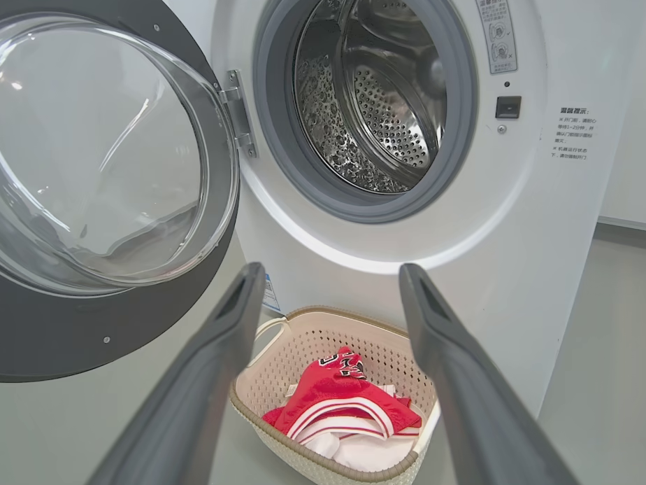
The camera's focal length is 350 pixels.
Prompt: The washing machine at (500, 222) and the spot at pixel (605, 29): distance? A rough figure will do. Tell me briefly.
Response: Roughly 19 centimeters in a straight line.

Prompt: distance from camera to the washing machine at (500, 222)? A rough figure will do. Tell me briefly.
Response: The washing machine at (500, 222) sits about 38 centimeters away.

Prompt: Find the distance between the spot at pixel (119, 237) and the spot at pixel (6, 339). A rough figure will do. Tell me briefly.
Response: About 13 centimeters, straight-line.

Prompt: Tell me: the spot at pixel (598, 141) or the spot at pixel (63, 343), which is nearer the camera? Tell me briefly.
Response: The spot at pixel (598, 141).

